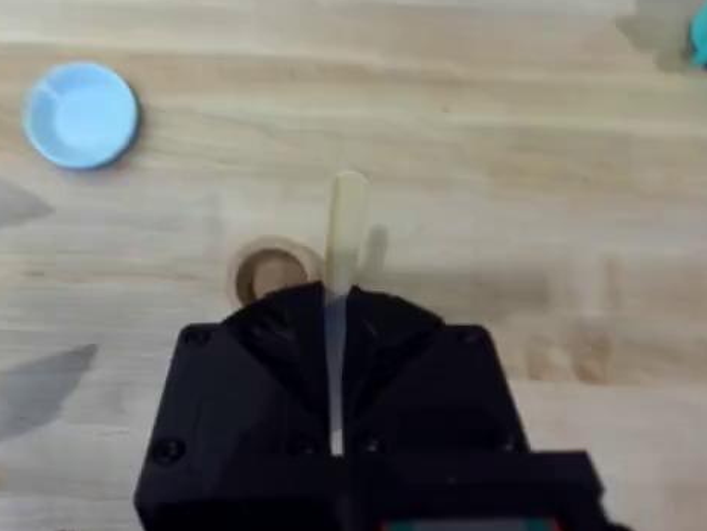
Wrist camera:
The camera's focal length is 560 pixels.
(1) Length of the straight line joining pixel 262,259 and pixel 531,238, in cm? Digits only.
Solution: 19.7
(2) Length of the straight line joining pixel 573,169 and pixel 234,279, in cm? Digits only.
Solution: 26.1
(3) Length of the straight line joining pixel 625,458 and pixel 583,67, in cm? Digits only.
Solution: 28.6
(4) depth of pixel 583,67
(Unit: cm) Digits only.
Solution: 42.9
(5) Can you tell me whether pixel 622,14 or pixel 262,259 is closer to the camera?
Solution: pixel 262,259
